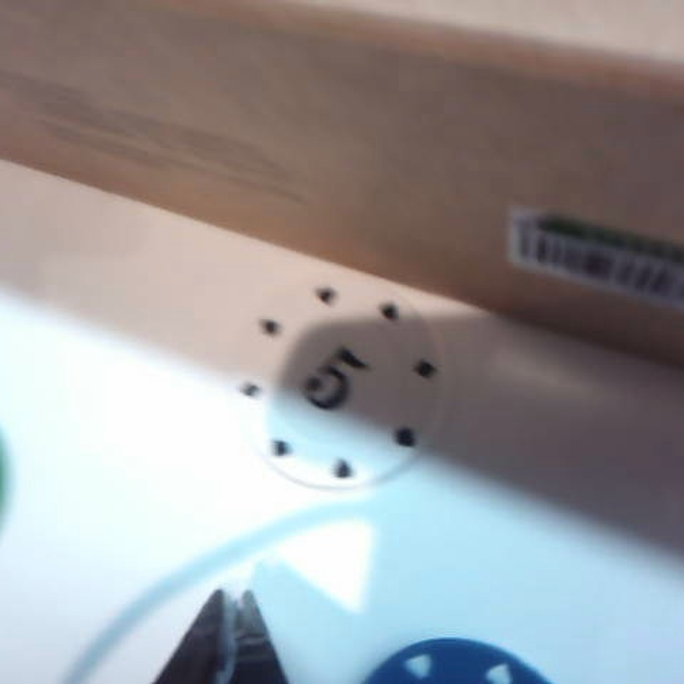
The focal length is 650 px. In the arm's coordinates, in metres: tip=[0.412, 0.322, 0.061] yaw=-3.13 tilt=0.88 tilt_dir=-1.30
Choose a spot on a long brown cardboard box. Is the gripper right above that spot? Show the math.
Long brown cardboard box: at (375, 136)
Where the gripper would land: (276, 583)
Gap right in the picture ≈ 0.029 m
Gap up in the picture ≈ 0.051 m
Picture right, in the arm's axes = (cos(yaw), sin(yaw)) = (cos(-3.13), sin(-3.13)) = (-1.000, -0.012)
Picture up, in the arm's axes = (-sin(yaw), cos(yaw)) = (0.012, -1.000)
Move = gap right · picture right + gap up · picture up = 0.029 · (-1.000, -0.012) + 0.051 · (0.012, -1.000) = (-0.028, -0.051) m
Target = tip + move = (0.412, 0.322) + (-0.028, -0.051) = (0.384, 0.271) m
Length of the move = √((-0.028)² + (-0.051)²) = 0.058 m
Lined up (within 0.02 m)? 0.058 ≥ 0.02, so no
